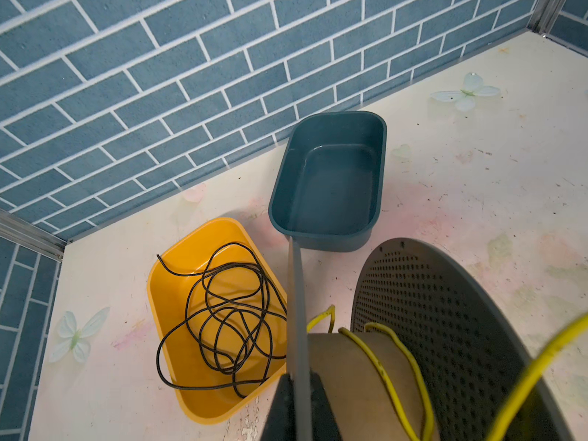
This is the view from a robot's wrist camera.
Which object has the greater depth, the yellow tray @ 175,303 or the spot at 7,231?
The spot at 7,231
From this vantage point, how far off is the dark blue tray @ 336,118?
About 46.7 cm
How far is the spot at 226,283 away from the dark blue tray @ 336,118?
About 33.7 cm
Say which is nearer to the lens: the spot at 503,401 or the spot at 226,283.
The spot at 503,401
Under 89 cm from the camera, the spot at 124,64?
Yes
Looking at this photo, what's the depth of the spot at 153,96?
About 45.1 cm
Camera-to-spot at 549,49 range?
About 51.4 cm
